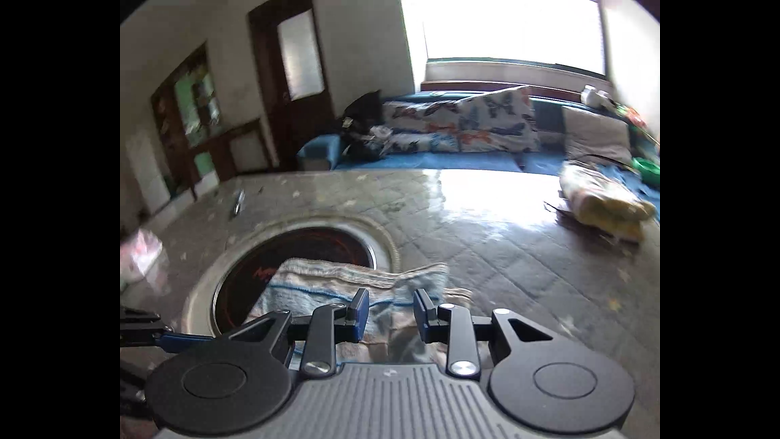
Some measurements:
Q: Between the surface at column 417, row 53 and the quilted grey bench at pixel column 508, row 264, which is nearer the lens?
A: The quilted grey bench at pixel column 508, row 264.
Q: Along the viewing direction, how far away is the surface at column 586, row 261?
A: 24.2 centimetres.
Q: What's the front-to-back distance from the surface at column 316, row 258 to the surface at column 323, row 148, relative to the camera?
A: 109.7 centimetres.
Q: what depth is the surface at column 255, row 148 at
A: 256.0 centimetres.
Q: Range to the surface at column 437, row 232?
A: 33.8 centimetres.
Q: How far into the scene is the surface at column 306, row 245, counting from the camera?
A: 36.1 centimetres.
